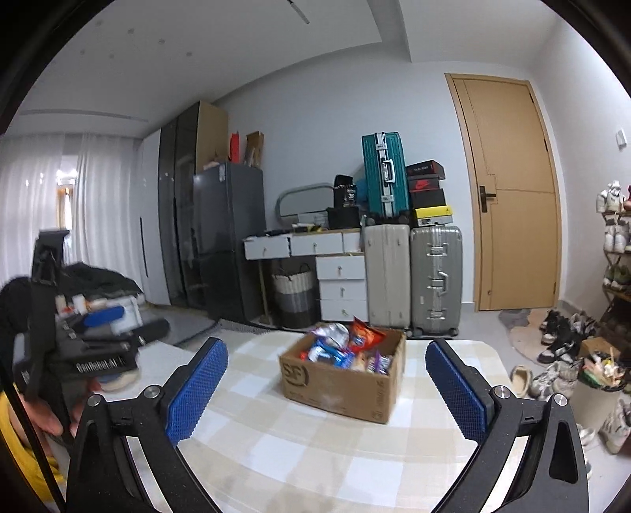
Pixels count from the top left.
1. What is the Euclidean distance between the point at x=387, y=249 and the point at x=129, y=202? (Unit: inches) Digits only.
132.9
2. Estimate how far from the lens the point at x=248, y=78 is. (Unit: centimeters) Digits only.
193.7
